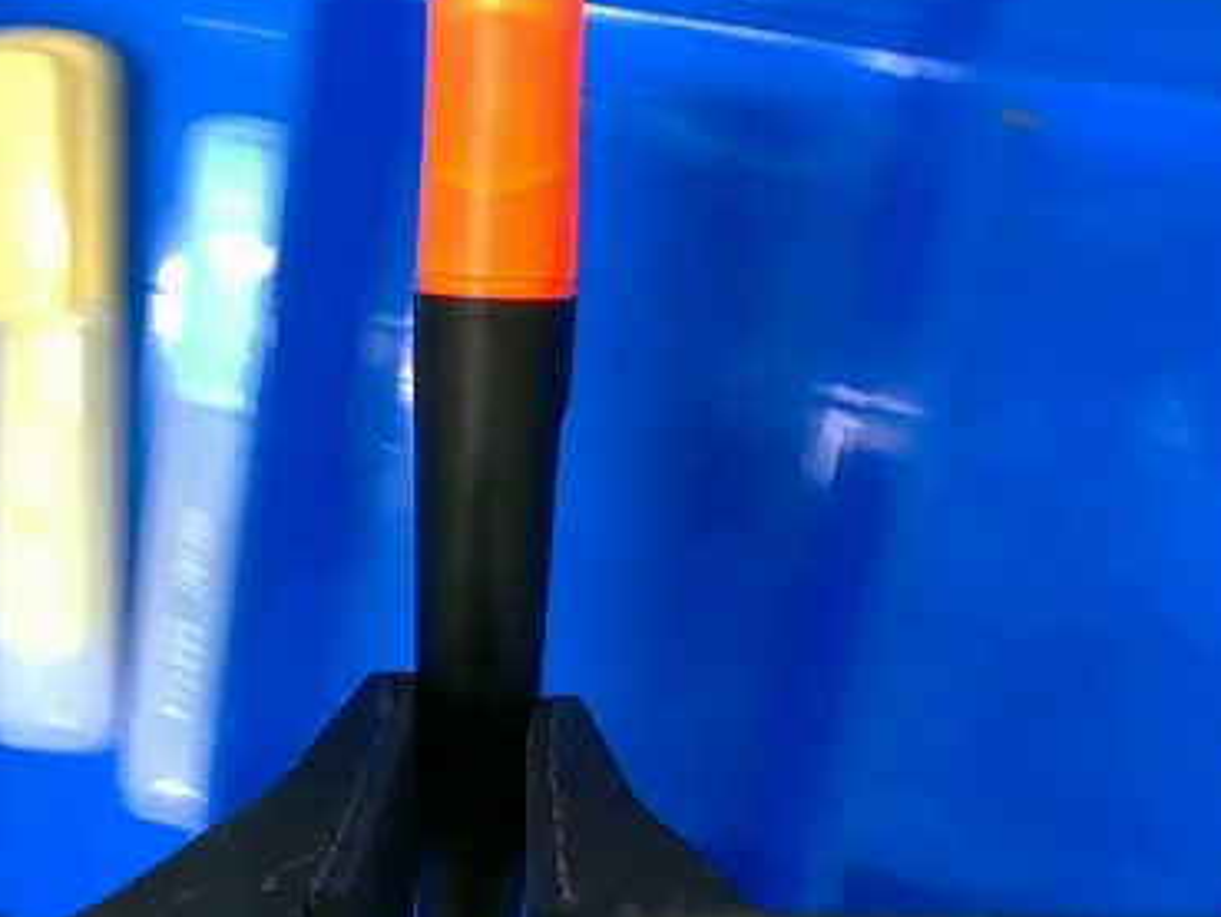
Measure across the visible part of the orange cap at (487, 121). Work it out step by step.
Real size ≈ 1.3 cm
Endpoints: (426, 119), (578, 125)
Apparent size = √((578 − 426)² + (125 − 119)²) = 152 px
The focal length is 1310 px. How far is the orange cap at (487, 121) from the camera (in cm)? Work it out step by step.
Distance from the camera = focal length × real size / apparent size = 1310 × 1.3 / 152 = 11.2 cm
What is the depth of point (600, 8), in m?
0.206
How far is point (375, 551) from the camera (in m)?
0.224
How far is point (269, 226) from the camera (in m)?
0.202
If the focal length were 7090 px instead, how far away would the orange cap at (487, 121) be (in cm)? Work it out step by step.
Distance from the camera = focal length × real size / apparent size = 7090 × 1.3 / 152 = 60.6 cm
